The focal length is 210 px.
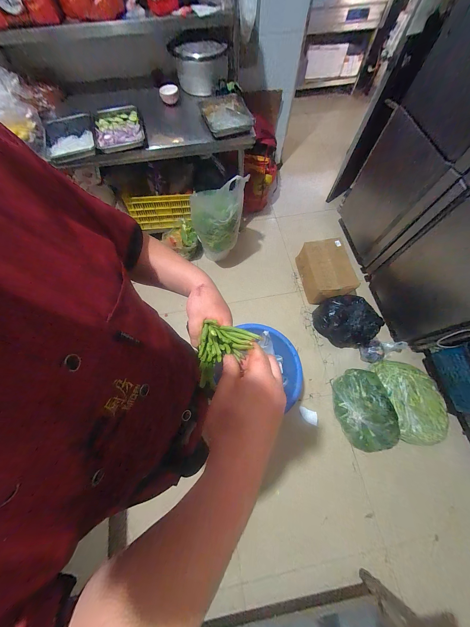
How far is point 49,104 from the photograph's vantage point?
3.723ft

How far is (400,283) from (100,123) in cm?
213.7

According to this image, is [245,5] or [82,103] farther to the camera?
[82,103]

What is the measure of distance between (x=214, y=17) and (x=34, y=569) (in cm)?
190.0

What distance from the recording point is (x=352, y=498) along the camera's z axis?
1182 millimetres

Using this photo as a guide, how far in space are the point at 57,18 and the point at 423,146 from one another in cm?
193.2

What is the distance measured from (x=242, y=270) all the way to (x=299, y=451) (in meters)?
1.391

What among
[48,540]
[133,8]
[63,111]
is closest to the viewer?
[48,540]

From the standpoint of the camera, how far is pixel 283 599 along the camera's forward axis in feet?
3.274

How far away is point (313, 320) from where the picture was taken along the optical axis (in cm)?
157.2

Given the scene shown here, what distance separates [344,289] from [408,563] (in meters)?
1.544

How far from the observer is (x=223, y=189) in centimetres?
118.6

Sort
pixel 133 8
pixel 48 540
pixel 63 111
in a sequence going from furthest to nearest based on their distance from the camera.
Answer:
pixel 63 111 → pixel 133 8 → pixel 48 540

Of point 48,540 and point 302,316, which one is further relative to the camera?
point 302,316

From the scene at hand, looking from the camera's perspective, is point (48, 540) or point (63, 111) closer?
point (48, 540)

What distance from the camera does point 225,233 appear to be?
1343 mm

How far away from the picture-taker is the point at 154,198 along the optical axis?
1.450 metres

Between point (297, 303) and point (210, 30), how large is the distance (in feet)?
5.232

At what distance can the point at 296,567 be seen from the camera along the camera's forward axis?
107.9 centimetres

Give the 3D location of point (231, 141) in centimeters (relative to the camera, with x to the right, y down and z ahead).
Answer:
(-1.8, -98.3, 118.3)

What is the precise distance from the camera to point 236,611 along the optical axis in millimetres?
989

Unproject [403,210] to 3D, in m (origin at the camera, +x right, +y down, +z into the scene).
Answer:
(1.091, -0.664, 1.343)

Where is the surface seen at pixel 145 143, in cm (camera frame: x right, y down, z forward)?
(-49.3, -93.8, 114.6)
